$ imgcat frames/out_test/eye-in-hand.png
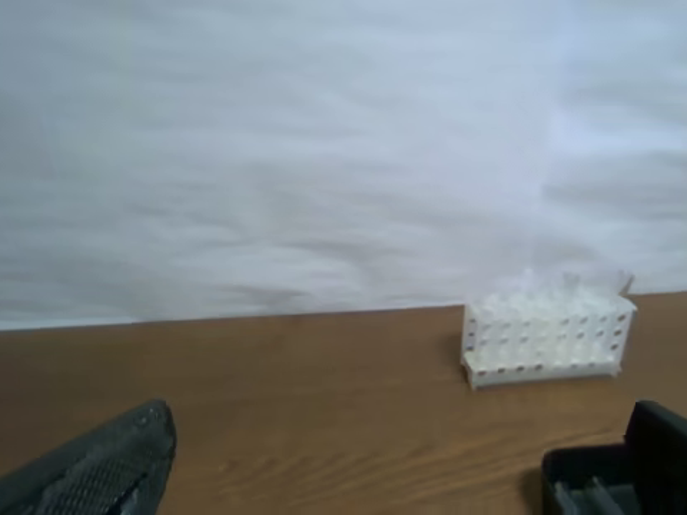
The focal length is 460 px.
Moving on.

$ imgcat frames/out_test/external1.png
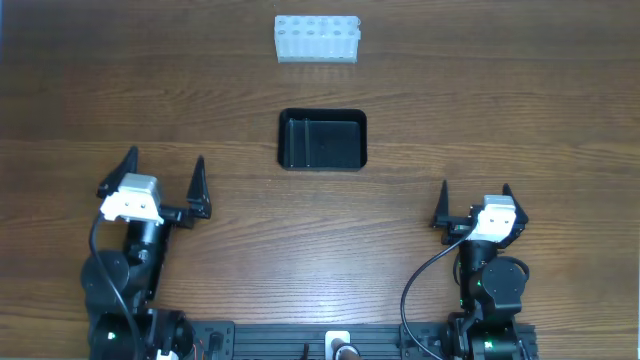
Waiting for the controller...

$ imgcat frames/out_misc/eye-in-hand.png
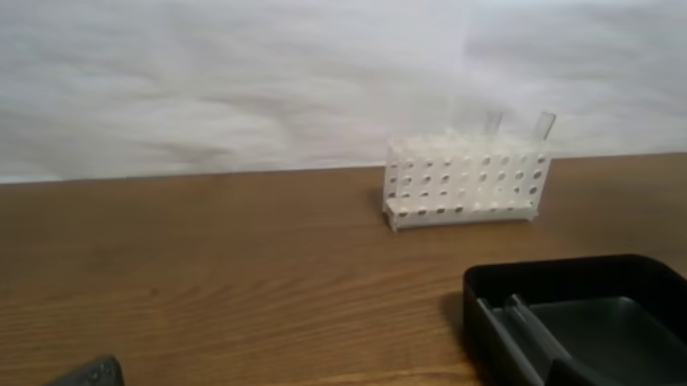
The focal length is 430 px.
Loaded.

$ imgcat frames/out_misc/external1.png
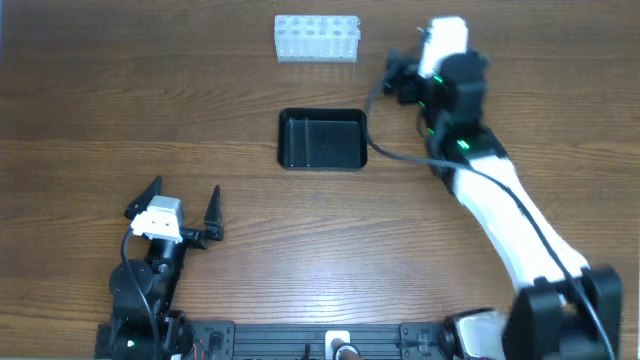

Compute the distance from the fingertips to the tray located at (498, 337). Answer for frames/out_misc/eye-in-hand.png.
23.6 centimeters.

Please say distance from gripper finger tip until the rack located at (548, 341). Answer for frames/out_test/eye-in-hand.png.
44.3 centimeters.

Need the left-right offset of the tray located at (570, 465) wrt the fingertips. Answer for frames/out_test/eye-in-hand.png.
Right 13.5 centimeters.

